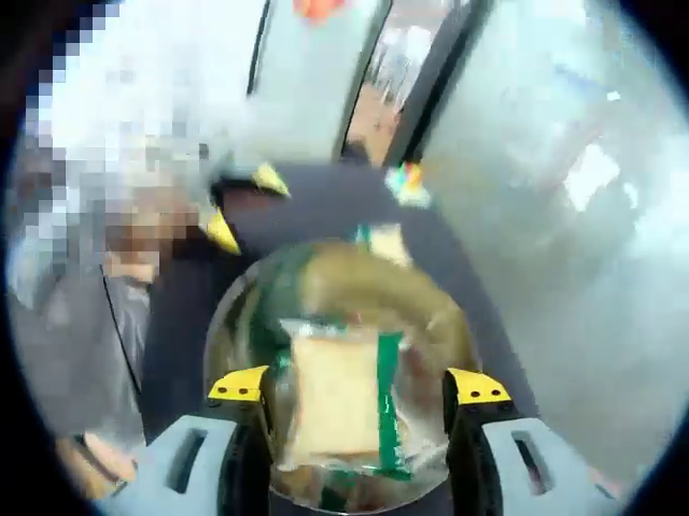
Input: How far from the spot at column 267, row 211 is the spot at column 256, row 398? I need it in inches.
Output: 18.1 in
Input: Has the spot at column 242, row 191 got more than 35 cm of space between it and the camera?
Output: No
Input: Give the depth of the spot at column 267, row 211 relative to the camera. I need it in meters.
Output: 0.469 m
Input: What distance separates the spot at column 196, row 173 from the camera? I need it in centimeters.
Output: 21.8 cm
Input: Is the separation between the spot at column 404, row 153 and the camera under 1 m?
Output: Yes
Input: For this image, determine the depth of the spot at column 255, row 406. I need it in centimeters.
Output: 6.3 cm
